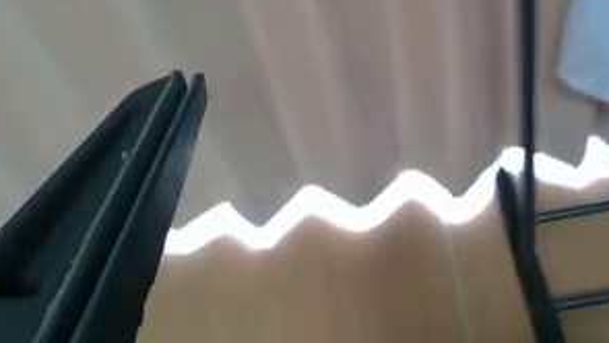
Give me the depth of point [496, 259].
108.4cm

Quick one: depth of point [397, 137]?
115.6cm

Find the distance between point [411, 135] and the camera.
115.9cm

